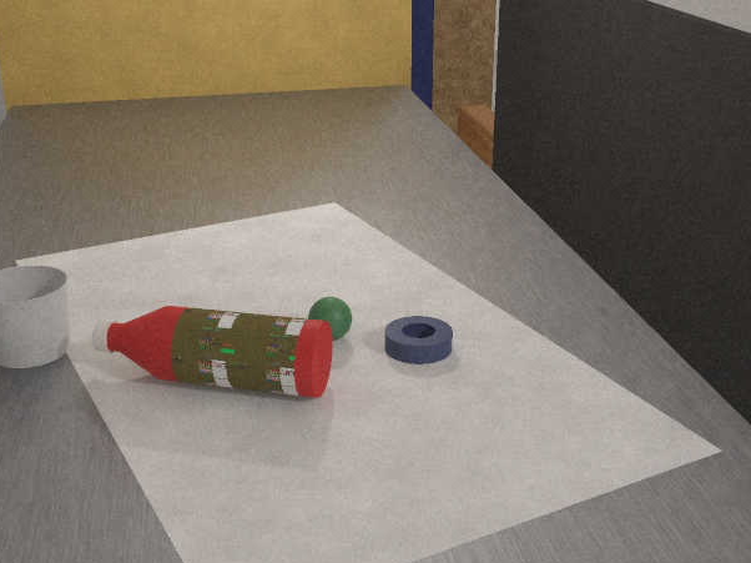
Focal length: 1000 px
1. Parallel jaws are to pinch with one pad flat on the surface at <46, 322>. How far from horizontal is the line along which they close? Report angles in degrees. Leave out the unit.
5
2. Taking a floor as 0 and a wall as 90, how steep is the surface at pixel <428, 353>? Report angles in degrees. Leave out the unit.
90
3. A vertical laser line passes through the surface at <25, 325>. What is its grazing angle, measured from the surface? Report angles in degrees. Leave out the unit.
5
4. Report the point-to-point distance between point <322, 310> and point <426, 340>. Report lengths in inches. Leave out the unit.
4
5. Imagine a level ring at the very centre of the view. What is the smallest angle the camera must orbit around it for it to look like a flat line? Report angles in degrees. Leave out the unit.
23
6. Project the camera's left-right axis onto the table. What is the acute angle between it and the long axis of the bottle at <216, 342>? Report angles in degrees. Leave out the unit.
13
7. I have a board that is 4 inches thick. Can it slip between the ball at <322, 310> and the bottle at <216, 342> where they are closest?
no
